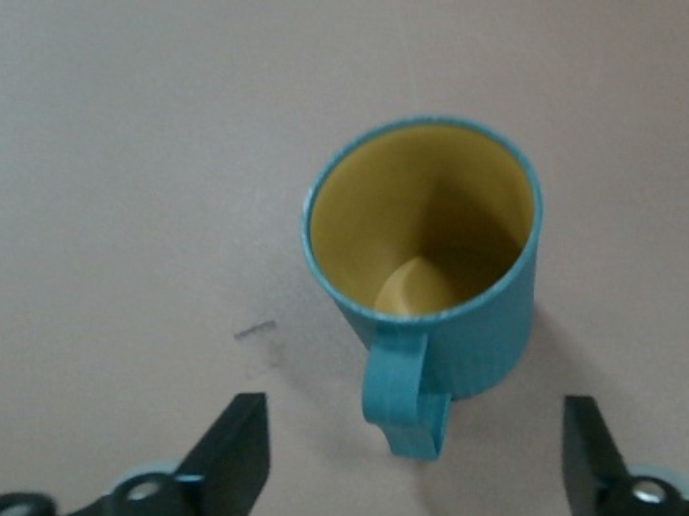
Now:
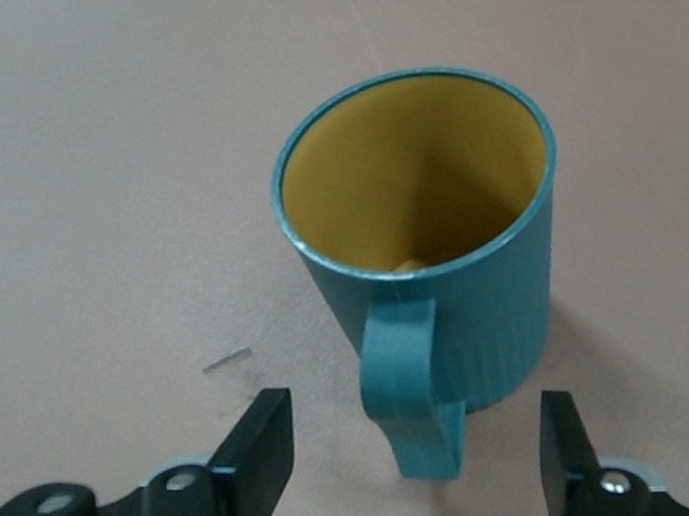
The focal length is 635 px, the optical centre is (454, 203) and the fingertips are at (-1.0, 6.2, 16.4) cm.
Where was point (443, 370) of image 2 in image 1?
[432, 373]
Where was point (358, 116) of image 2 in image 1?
[378, 153]
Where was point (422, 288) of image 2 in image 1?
[417, 327]
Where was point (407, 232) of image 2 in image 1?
[416, 234]
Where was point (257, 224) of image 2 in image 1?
[289, 203]
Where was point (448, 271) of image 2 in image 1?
[438, 320]
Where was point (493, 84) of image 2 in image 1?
[496, 139]
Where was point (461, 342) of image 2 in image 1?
[448, 357]
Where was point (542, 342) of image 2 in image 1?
[525, 342]
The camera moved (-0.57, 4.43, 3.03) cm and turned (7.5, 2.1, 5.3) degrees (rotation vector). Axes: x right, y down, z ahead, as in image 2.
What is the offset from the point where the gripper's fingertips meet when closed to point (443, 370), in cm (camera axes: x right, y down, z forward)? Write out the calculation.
Match in image 1: (432, 373)
Lens distortion: small
Corrected for the turn = (432, 373) rotated by (-7.5, -2.1, -5.3) degrees = (428, 469)
Shift in y = 469 - 370 = 99 px
Pixels from centre = 469 - 203 = 266 px
Depth = (focal length · move down - pixels from centre · move ahead) / shift = (635 · 4.43 - 266 · 3.03) / 99 = (2813.05 - 805.98) / 99 = 2007.07 / 99 = 20.3 cm
Right of the camera = (x - centre x) · depth / focal length = (443 - 454) · 20.3 / 635 = -0.4 cm
Down from the camera = (y - centre y) · depth / focal length = (370 - 203) · 20.3 / 635 = 5.3 cm
From the fingertips = (right, down, depth) - fingertips = (-0.4, 5.3, 20.3) - (-1.0, 6.2, 16.4) = (0.6, -0.9, 3.9) cm
Is that point where the fingertips would close? no
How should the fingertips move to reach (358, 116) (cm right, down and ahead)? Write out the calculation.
Match in image 1: (378, 153)
Lens distortion: small
Corrected for the turn = (378, 153) rotated by (-7.5, -2.1, -5.3) degrees = (354, 244)
Shift in y = 244 - 116 = 128 px
Pixels from centre = 244 - 203 = 41 px
Depth = (focal length · move down - pixels from centre · move ahead) / shift = (635 · 4.43 - 41 · 3.03) / 128 = (2813.05 - 124.23) / 128 = 2688.82 / 128 = 21.0 cm
Right of the camera = (x - centre x) · depth / focal length = (358 - 454) · 21.0 / 635 = -3.2 cm
Down from the camera = (y - centre y) · depth / focal length = (116 - 203) · 21.0 / 635 = -2.9 cm
From the fingertips = (right, down, depth) - fingertips = (-3.2, -2.9, 21.0) - (-1.0, 6.2, 16.4) = (-2.2, -9.1, 4.6) cm
Is that point where the fingertips would close? no
